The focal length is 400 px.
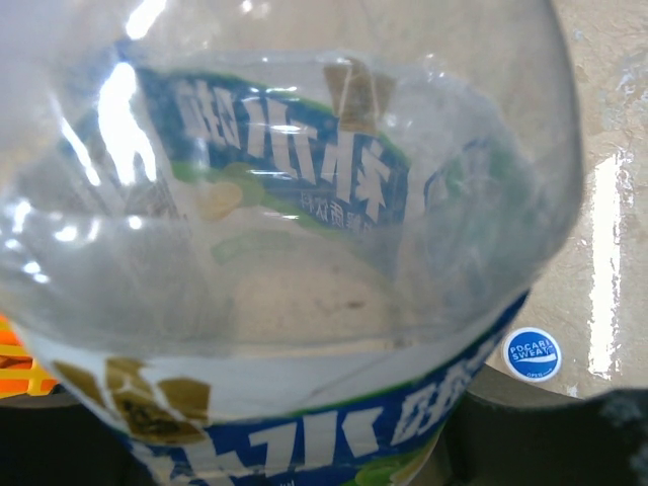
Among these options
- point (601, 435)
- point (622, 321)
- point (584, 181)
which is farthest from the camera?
point (584, 181)

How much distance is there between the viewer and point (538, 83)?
0.872 ft

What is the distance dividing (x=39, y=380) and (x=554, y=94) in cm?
40.0

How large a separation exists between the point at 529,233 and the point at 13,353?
13.35 inches

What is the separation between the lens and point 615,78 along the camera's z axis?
248 mm

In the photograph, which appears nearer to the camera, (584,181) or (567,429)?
(567,429)

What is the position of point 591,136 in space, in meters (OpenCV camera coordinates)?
(0.163, -0.069, 0.244)

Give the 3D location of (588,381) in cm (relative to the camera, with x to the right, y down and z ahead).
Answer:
(14.1, 7.4, 21.3)

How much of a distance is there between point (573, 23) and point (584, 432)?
31.6 centimetres

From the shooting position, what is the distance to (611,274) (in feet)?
0.727

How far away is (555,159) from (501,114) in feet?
0.158

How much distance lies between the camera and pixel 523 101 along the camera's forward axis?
0.266m

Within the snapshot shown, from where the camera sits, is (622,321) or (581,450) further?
(622,321)

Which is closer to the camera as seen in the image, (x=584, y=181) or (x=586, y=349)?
(x=586, y=349)

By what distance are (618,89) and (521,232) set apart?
110mm

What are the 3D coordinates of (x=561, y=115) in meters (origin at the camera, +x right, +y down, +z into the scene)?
(0.151, -0.085, 0.255)

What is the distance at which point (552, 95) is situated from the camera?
26.0 centimetres

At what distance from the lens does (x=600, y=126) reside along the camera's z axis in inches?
9.59

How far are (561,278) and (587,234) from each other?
0.101ft

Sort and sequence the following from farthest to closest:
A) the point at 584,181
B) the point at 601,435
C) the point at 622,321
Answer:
the point at 584,181, the point at 622,321, the point at 601,435

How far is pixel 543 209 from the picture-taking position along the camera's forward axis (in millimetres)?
240

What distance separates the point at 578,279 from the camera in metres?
0.227

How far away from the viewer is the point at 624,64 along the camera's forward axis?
0.815 ft
